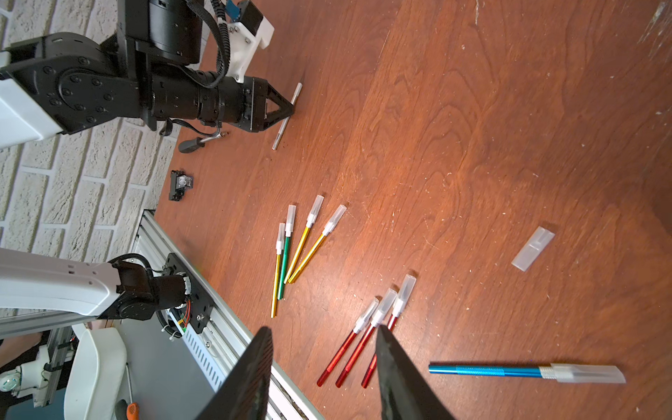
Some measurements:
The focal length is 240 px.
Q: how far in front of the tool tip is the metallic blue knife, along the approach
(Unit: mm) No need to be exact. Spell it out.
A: seventy-four millimetres
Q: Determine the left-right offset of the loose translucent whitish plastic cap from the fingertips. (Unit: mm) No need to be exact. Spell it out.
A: right one hundred ninety-one millimetres
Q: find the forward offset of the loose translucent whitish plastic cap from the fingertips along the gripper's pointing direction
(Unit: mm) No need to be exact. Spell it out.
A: one hundred sixteen millimetres
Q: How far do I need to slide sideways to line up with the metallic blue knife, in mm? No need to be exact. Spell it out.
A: right one hundred fifty-seven millimetres
